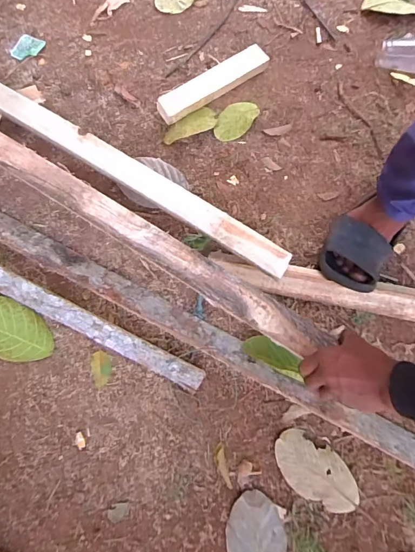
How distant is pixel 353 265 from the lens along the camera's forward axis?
0.778 metres

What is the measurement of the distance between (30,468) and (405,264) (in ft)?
2.721

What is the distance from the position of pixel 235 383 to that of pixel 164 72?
70.2cm

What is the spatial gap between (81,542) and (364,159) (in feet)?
3.072

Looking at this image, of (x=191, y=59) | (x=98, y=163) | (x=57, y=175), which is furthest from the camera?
(x=191, y=59)

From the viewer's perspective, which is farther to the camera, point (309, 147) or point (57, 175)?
point (309, 147)

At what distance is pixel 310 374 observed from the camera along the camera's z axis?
60.9cm

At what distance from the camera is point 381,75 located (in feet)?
2.927

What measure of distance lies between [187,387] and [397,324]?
16.75 inches

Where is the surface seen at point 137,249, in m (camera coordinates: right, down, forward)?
(-0.129, -0.055, 0.647)

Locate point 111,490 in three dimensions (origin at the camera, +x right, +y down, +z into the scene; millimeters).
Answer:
(-189, 373, 745)

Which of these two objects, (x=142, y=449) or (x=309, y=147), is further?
(x=309, y=147)

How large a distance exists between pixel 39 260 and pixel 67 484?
16.19 inches

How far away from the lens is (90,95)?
0.795 m

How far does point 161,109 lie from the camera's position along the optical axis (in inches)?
30.64

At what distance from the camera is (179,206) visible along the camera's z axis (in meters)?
0.723

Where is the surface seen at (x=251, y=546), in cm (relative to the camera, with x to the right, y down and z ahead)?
(5.8, 44.2, 76.0)

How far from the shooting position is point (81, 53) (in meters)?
0.801

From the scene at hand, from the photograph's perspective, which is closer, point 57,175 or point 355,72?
point 57,175

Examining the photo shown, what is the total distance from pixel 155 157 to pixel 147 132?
6.5 centimetres

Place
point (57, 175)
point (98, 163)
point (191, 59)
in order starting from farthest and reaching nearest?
point (191, 59)
point (98, 163)
point (57, 175)

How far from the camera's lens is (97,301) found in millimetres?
766

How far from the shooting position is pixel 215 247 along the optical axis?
79.5cm
